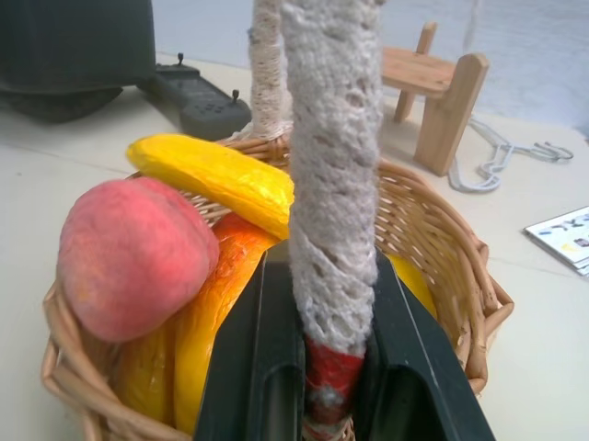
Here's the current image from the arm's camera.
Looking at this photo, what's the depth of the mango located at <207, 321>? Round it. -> 6 inches
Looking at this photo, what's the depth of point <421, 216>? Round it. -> 9 inches
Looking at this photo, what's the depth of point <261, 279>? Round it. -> 3 inches
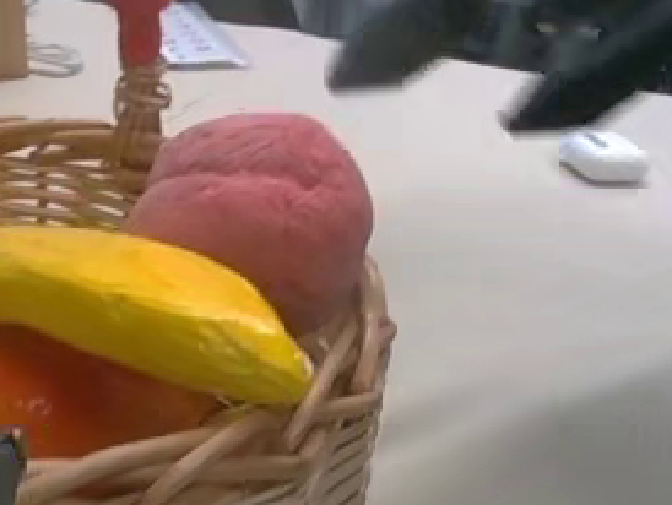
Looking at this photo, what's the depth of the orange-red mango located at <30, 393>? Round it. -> 8 inches
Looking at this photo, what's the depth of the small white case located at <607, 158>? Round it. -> 24 inches
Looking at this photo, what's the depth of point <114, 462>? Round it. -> 6 inches
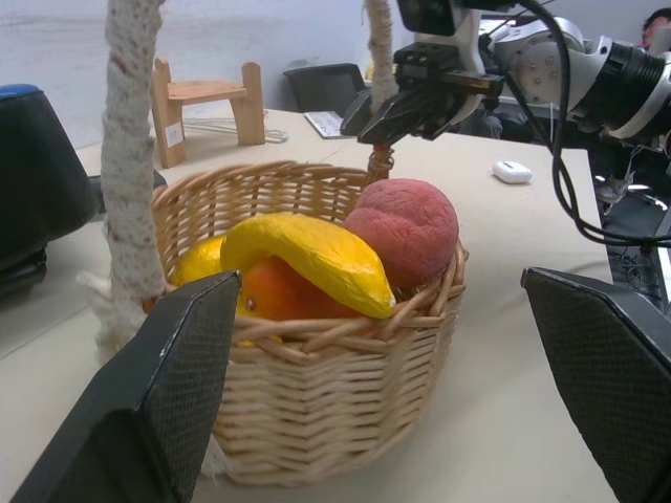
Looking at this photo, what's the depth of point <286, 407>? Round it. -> 7 inches
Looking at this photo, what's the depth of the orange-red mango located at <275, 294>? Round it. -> 8 inches
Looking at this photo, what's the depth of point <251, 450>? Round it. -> 8 inches
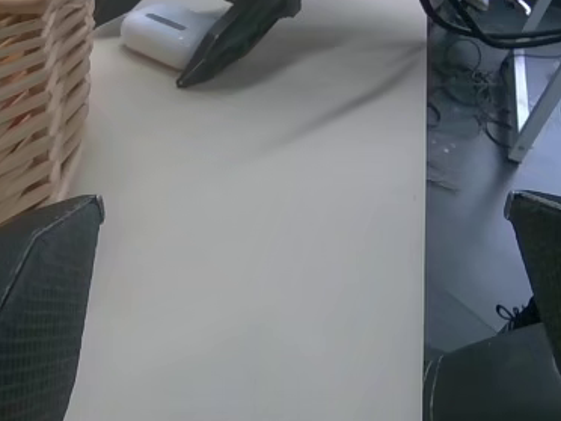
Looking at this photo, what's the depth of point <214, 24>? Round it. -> 12 inches
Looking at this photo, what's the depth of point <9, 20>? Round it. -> 6 inches
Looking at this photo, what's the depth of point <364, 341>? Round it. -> 8 inches
